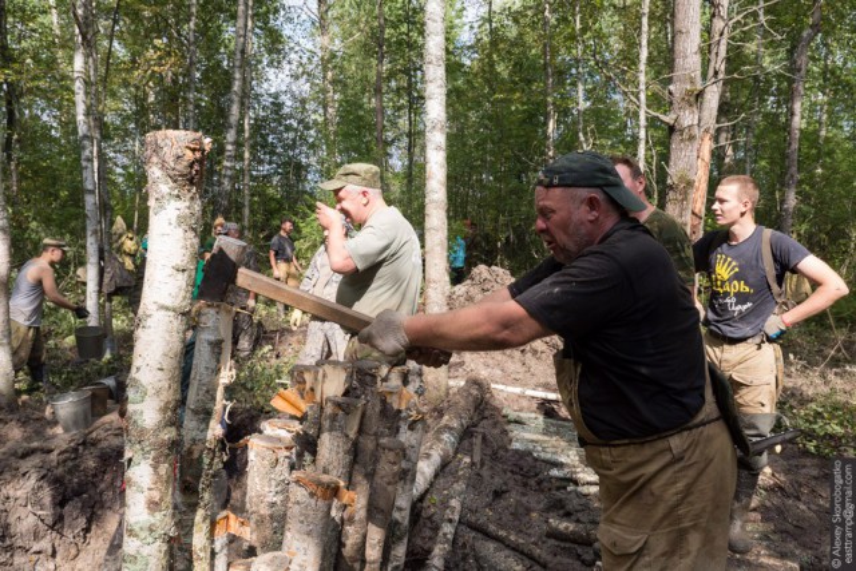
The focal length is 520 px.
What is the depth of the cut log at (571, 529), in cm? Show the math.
Edge pixels: (546, 526), (597, 538)
Actual size: about 37.1 cm
Apparent size = sqrt((597 - 546)^2 + (538 - 526)^2) = 52 px
Distance = focal length * actual size / apparent size = 520 * 37.1 / 52 = 371.0 cm
